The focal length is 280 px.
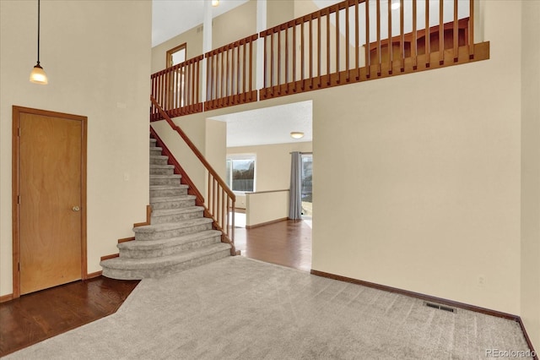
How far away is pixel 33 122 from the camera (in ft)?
10.4

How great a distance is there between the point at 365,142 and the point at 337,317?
6.61 ft

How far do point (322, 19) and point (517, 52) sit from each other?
4117 millimetres

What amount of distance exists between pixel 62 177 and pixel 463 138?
4611 mm

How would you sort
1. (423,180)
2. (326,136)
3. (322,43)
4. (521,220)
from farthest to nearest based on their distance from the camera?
(322,43), (326,136), (423,180), (521,220)

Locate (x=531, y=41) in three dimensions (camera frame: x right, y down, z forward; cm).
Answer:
(218, -115, 232)

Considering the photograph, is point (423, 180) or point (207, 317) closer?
point (207, 317)

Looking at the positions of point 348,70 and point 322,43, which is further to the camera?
point 322,43

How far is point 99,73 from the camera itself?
3.76 meters

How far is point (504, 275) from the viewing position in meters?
2.69

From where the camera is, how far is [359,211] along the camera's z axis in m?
3.49

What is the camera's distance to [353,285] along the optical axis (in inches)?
137

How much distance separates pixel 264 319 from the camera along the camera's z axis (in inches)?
103

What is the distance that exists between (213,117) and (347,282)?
365cm

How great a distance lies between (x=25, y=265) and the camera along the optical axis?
3.11 metres

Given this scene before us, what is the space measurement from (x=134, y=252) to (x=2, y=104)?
2236 millimetres

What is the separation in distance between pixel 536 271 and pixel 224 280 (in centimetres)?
306

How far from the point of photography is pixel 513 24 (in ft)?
8.66

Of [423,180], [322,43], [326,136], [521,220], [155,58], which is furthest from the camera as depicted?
[155,58]

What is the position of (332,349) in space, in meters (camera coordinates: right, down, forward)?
(0.49, 1.32, 2.17)

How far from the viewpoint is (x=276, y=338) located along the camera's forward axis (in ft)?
7.56

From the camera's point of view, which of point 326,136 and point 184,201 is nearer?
point 326,136

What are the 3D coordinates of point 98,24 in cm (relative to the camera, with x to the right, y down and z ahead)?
(-231, -209, 373)
